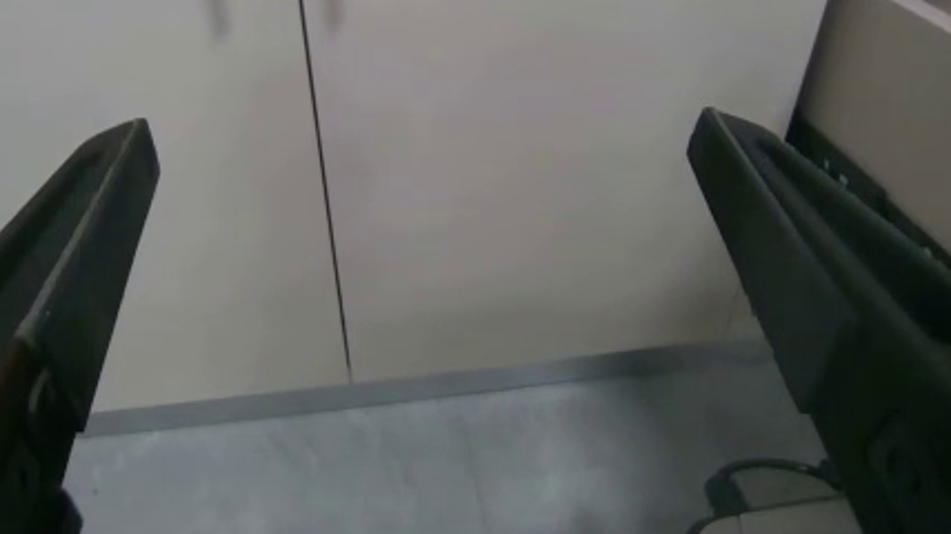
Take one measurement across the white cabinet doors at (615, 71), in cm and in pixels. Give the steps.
Real size: about 41.0 cm
Edge pixels: (314, 71), (801, 71)
Apparent size = 801 - 314 = 487 px
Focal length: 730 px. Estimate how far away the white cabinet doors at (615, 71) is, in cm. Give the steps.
Depth = focal length * real size / apparent size = 730 * 41.0 / 487 = 61.5 cm
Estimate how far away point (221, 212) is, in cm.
64.4
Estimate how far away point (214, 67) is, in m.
0.562
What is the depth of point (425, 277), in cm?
71.3
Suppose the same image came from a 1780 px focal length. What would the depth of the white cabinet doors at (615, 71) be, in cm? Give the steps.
Depth = focal length * real size / apparent size = 1780 * 41.0 / 487 = 149.9 cm
